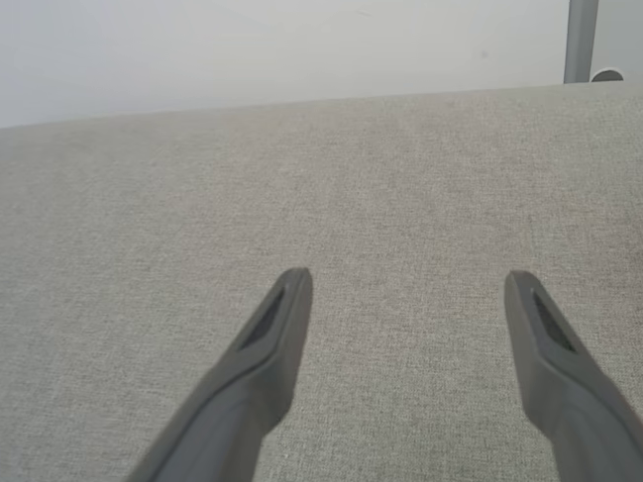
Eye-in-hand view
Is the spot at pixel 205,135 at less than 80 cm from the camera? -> Yes
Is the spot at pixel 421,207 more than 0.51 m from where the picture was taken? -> No
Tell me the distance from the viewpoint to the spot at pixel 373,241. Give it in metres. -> 0.294 m
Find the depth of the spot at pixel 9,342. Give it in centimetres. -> 31.3 cm
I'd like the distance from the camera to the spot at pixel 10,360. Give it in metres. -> 0.304 m
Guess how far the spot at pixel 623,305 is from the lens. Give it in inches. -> 8.9 in
